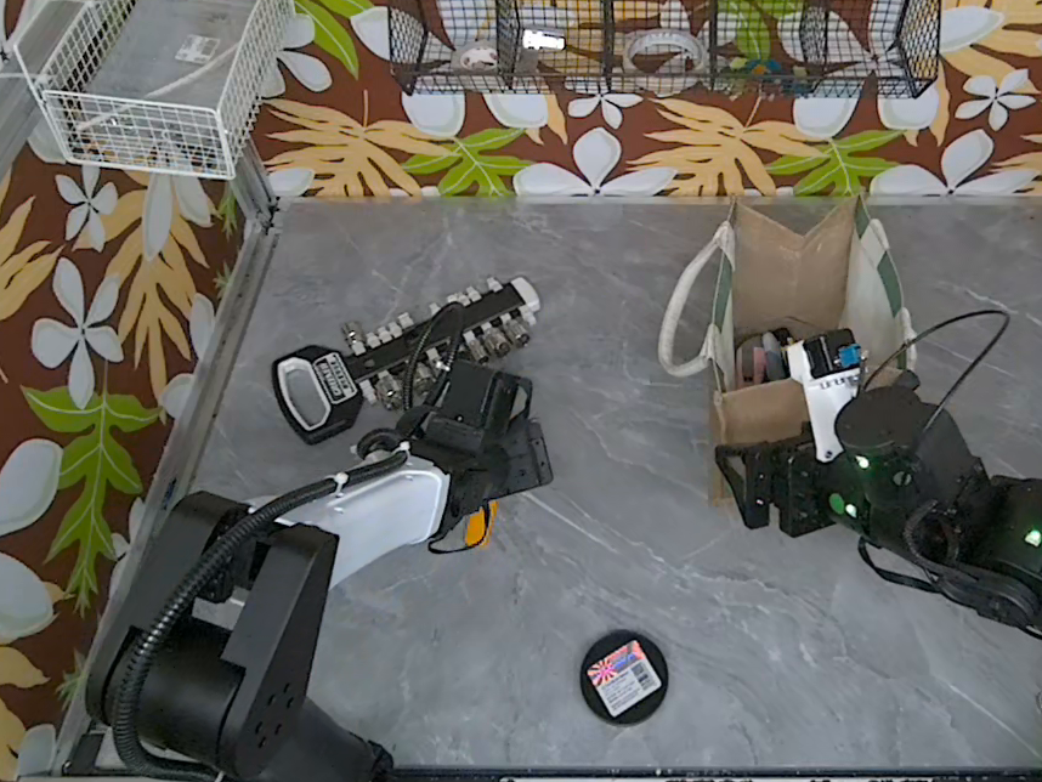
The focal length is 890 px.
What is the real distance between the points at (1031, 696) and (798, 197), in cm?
68.5
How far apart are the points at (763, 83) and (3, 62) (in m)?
0.70
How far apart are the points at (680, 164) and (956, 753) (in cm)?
75.8
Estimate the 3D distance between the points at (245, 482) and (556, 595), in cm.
36.6
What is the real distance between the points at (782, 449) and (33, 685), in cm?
71.1
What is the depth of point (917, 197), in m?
1.26
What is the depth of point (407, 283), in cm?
113.8
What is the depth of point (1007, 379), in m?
1.05
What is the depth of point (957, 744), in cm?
80.9
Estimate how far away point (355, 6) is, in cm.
102.4
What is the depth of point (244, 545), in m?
0.50
